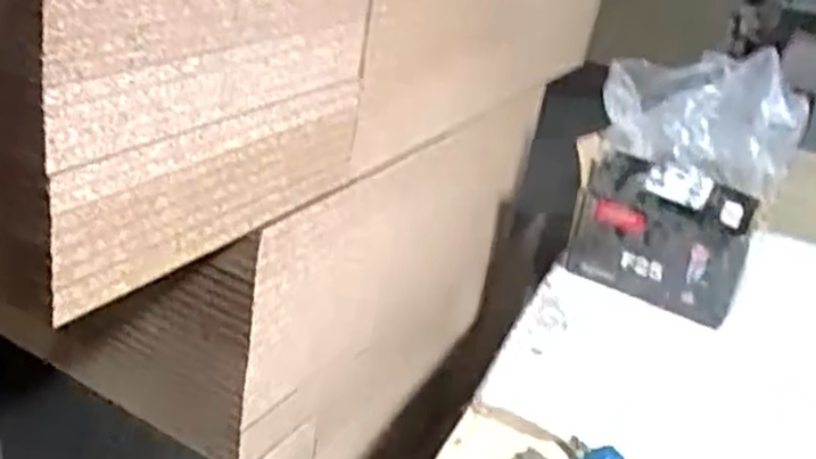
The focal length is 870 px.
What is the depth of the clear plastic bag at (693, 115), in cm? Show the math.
Edges: (604, 108), (809, 108)
Real span ≈ 25.3 cm
Span in the image = 809 - 604 = 205 px
Depth = focal length * real span / span in the image = 870 * 25.3 / 205 = 107.4 cm
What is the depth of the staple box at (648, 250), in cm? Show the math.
Edges: (579, 200), (744, 266)
Real span ≈ 23.5 cm
Span in the image = sqrt((744 - 579)^2 + (266 - 200)^2) = 178 px
Depth = focal length * real span / span in the image = 870 * 23.5 / 178 = 114.9 cm
